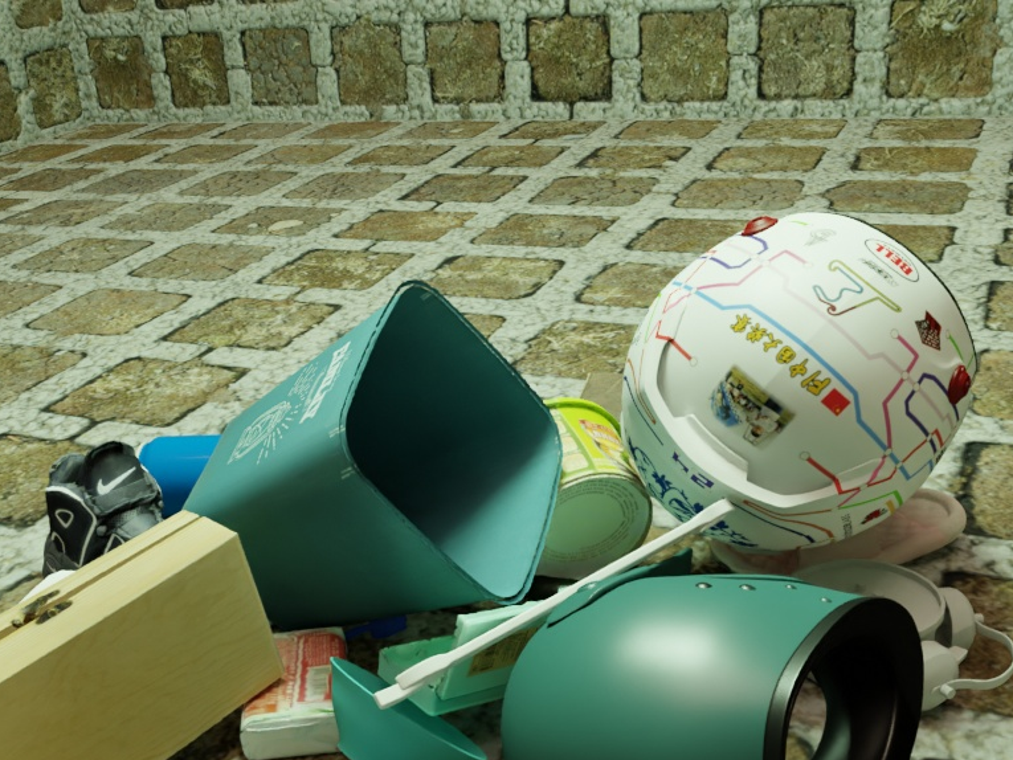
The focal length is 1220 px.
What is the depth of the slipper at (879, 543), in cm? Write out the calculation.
Opposite edges: (730, 569), (964, 509)
Actual size parallel to the image plane: about 19.7 cm
Size in the image = sqrt((964 - 730)^2 + (569 - 509)^2) = 242 px
Distance = focal length * actual size / size in the image = 1220 * 19.7 / 242 = 99.3 cm
